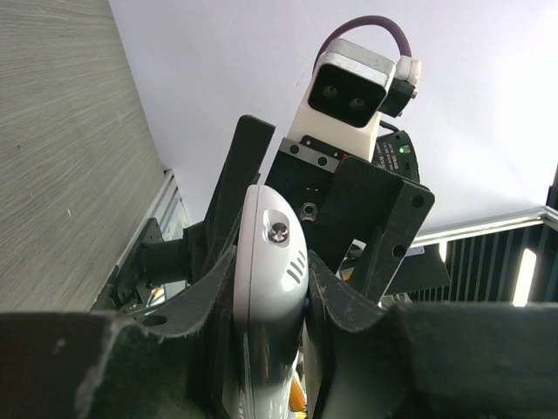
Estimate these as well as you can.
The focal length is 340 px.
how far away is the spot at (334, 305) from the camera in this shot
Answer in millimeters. 82 mm
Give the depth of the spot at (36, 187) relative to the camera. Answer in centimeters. 31.0 cm
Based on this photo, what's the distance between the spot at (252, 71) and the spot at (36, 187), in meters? 0.474 m
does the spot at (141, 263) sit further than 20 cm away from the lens yes
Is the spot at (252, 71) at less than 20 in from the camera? no
